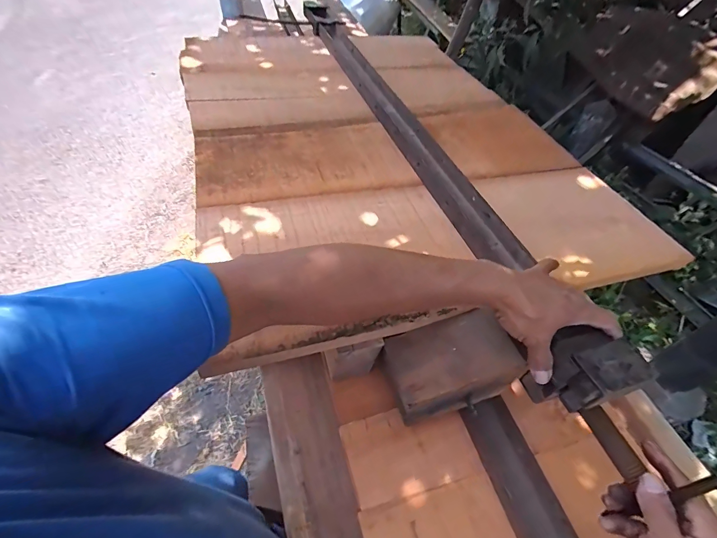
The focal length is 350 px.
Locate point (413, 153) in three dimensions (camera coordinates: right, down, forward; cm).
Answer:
(9.5, -19.8, 60.0)

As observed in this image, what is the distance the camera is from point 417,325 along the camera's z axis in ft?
1.338

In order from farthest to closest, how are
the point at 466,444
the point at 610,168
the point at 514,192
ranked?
the point at 610,168 > the point at 514,192 > the point at 466,444

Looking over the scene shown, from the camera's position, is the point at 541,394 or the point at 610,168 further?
the point at 610,168

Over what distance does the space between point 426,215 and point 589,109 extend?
7.646ft

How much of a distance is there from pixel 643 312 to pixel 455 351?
6.405ft

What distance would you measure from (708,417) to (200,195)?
77.23 inches

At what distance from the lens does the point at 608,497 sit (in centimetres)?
34.6

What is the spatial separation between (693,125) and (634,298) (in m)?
1.113

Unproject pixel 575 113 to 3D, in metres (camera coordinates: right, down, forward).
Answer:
(1.399, -1.005, 2.247)

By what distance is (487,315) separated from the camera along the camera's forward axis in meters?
0.410

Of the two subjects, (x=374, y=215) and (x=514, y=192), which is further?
(x=514, y=192)

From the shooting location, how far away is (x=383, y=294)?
302 mm

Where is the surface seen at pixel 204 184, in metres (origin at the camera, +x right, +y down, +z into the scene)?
(-0.232, -0.127, 0.522)

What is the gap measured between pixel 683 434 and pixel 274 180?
1.839 metres

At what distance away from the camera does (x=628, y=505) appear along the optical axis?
1.112ft

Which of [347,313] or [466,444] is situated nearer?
[347,313]

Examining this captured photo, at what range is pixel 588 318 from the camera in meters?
0.346

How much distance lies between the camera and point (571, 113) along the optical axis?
2266 mm

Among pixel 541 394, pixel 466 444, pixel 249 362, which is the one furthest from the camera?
pixel 466 444

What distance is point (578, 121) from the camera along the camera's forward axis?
222.7cm

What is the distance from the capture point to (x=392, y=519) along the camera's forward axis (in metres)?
0.403

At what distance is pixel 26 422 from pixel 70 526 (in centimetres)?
5.8
